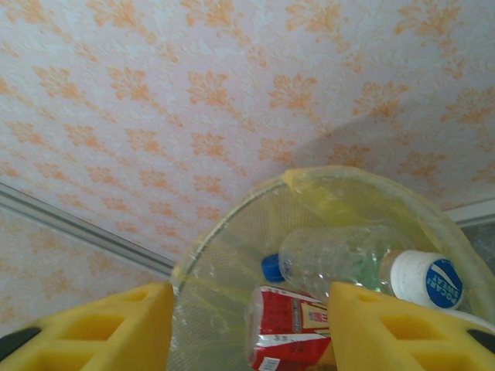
Operator: Which side should the red-labelled bottle located at <290, 325> be moved toward, right or left in this photo, to come in line with the gripper?
Robot: Left
Operator: To get to the blue cap located at <272, 268>, what vertical direction in the photo does the red-labelled bottle located at <290, 325> need to move in?
Robot: Up
Operator: Judging by the photo, are the gripper fingertips left of the blue cap located at <272, 268> or right of it?
Robot: Left
